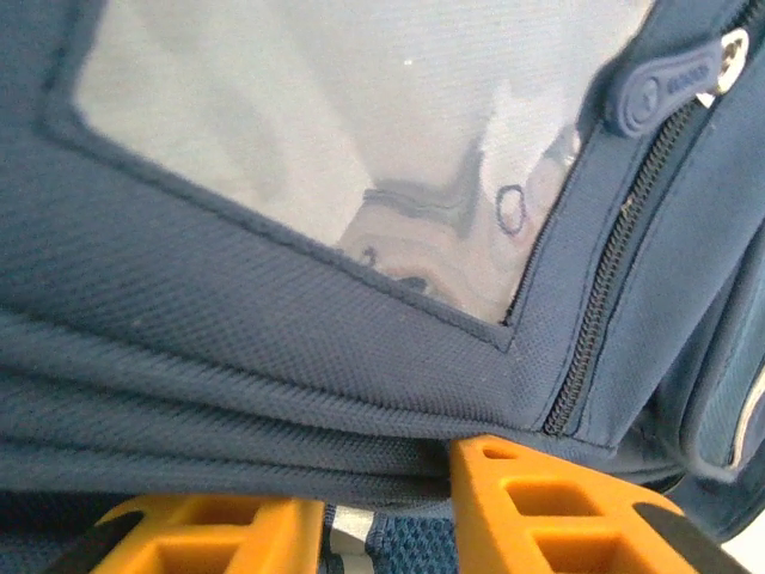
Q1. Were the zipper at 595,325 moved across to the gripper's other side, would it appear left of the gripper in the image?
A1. Yes

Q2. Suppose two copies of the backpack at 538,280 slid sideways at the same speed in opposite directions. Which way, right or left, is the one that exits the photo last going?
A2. Left

